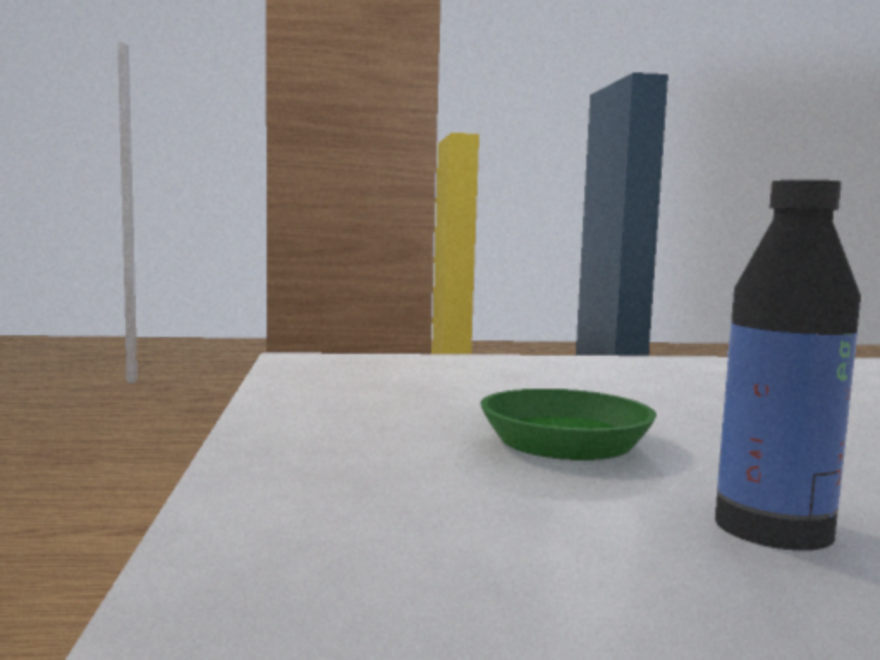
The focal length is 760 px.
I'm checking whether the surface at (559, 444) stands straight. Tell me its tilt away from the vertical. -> 33 deg
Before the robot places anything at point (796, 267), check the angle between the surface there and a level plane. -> 66 deg
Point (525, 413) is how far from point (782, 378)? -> 9.4 inches
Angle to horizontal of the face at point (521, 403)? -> 59 deg
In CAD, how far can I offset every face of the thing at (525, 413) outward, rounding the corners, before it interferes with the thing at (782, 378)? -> 3.1 inches
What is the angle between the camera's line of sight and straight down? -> 82 deg
